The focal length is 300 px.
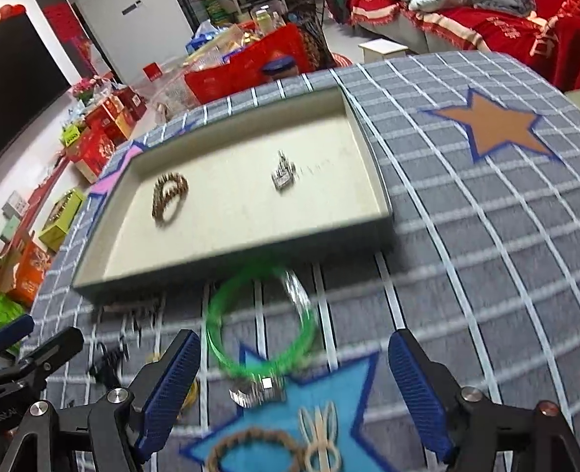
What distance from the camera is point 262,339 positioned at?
18.3cm

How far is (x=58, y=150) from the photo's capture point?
196.8 cm

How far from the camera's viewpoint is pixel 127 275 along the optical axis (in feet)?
0.692

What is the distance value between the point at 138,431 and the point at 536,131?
379mm

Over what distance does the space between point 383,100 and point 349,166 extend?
135mm

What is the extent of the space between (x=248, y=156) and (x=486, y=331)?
27.4 cm

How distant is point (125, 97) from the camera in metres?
2.338

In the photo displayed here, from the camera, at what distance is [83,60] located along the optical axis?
239.0cm

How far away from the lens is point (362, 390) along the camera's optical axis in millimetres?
145

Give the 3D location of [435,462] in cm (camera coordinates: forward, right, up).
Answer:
(10.6, 7.4, -11.3)

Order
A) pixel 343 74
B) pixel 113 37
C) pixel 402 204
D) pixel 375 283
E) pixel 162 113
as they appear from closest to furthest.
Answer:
pixel 375 283 < pixel 402 204 < pixel 343 74 < pixel 162 113 < pixel 113 37

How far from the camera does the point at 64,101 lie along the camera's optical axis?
83.33 inches

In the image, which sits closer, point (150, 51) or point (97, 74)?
point (97, 74)

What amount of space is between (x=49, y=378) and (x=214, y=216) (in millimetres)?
253

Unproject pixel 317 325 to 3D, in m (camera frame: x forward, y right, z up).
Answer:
(0.178, 0.017, -0.055)

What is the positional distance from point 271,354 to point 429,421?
0.397 feet

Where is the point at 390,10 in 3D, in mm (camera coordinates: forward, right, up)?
(1282, 560, 1291)

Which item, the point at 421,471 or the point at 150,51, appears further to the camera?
the point at 150,51

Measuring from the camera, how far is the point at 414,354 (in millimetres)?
88

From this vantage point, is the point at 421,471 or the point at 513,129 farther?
the point at 513,129

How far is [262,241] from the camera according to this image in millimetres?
187

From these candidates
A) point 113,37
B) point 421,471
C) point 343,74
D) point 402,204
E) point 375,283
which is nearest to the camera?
point 421,471

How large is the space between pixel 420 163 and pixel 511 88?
23.0cm
